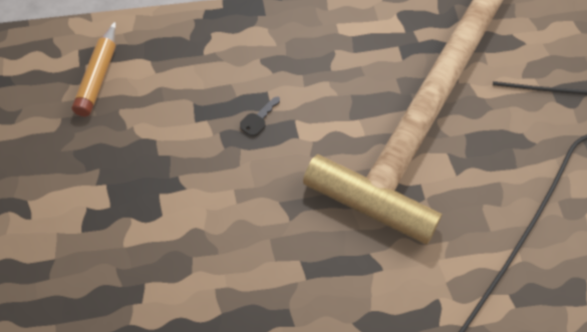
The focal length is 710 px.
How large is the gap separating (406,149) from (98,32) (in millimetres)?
306

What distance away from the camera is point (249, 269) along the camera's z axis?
544 mm

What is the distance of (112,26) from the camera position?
2.146 ft

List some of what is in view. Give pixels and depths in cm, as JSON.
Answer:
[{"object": "key", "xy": [258, 118], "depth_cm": 60.9}, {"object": "hammer", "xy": [412, 128], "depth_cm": 57.5}, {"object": "marker", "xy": [94, 73], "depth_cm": 62.2}]

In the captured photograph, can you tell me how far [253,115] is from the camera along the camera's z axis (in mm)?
610

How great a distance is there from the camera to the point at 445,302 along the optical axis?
1.727ft

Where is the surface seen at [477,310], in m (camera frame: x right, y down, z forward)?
(0.137, 0.108, 0.518)

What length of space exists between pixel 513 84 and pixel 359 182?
18.2 cm

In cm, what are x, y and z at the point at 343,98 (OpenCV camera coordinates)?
(4.4, -5.9, 62.2)

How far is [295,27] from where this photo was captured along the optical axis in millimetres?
664

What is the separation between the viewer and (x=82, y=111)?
610 millimetres

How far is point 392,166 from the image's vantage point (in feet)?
1.831

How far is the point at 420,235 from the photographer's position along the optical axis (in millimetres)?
534

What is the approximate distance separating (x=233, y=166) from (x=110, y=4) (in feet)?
4.714
